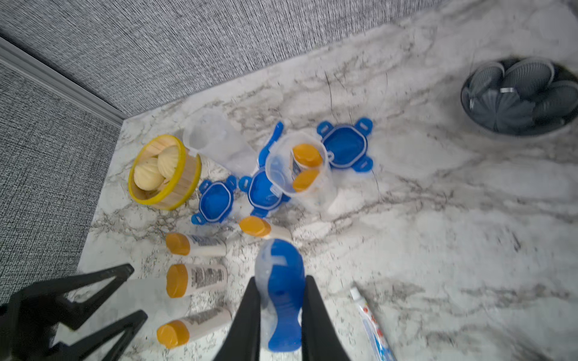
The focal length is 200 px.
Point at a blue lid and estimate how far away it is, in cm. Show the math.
Location: (344, 140)
Endpoints: (344, 124), (345, 168)
Apparent span = √((345 - 344)² + (168 - 124)²) = 44 px
Actual span ≈ 8.5 cm
Distance from the camera = focal length · actual span / apparent span = 200 · 8.5 / 44 = 38.6 cm
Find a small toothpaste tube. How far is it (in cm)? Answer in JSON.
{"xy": [380, 346], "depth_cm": 26.3}
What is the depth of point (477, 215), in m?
0.286
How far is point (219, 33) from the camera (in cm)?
49.1
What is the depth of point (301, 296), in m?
0.086
